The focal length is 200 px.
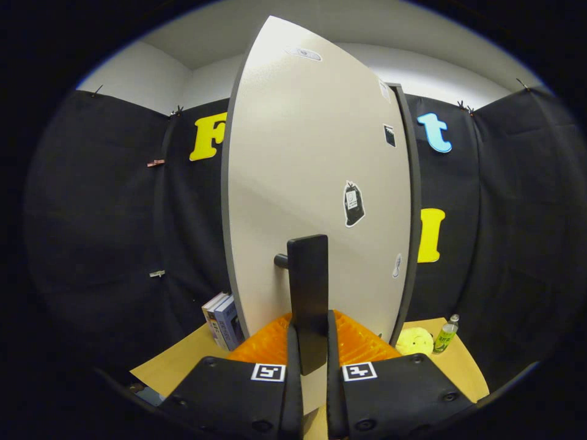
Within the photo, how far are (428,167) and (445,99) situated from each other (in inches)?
24.75

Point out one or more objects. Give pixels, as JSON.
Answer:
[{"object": "table", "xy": [176, 363]}, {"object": "black door handle", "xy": [308, 293]}]

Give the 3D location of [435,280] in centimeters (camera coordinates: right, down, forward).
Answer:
(76.1, 37.7, 84.2)

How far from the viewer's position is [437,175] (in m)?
0.800

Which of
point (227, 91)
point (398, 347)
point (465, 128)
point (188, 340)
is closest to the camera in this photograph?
point (398, 347)

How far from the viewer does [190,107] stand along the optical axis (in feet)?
3.325

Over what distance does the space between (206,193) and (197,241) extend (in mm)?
286

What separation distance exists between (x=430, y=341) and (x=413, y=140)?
745 mm

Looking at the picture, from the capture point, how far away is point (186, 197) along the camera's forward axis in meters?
0.964

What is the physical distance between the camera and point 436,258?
0.839 m

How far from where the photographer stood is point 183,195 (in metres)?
0.963

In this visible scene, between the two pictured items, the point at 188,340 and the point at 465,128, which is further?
the point at 465,128

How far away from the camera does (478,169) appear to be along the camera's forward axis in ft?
2.397

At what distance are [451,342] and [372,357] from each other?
0.812m

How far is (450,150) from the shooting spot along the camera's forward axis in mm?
766

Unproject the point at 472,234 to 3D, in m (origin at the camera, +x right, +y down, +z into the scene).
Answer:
(0.969, 0.082, 0.768)

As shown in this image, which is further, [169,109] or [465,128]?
[169,109]

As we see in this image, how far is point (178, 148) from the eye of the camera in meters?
0.983
